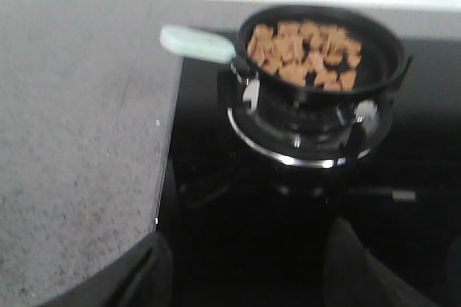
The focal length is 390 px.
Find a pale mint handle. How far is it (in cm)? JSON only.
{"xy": [186, 41], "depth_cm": 31.4}
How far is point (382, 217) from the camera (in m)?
0.36
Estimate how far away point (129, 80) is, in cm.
46.6
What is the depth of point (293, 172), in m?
0.39
